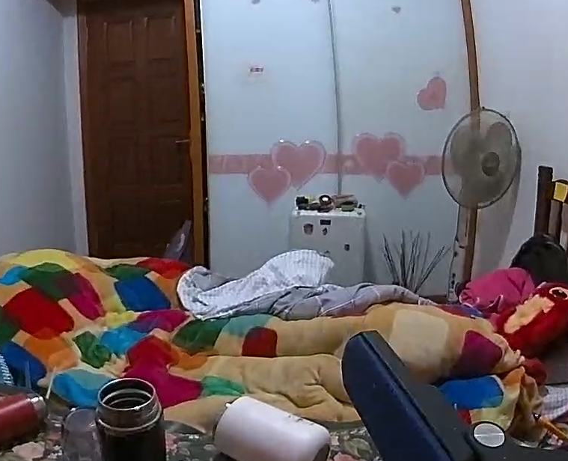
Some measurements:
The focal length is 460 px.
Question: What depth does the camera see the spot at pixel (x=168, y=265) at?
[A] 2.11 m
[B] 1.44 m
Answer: [B]

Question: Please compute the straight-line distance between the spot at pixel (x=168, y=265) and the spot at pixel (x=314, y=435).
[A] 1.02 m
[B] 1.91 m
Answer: [A]

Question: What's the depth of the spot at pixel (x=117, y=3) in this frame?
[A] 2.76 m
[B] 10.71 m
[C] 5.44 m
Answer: [A]

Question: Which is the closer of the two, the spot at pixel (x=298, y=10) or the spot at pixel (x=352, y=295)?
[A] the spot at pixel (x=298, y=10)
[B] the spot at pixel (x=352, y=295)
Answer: [B]

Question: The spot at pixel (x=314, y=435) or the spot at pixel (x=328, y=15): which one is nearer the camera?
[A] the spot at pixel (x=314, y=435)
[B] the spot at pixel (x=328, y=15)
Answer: [A]

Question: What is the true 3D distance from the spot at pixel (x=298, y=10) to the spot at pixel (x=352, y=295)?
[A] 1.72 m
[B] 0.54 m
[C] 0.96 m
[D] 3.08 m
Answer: [A]

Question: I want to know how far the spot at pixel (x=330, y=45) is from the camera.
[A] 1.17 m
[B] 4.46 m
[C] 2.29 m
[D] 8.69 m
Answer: [C]

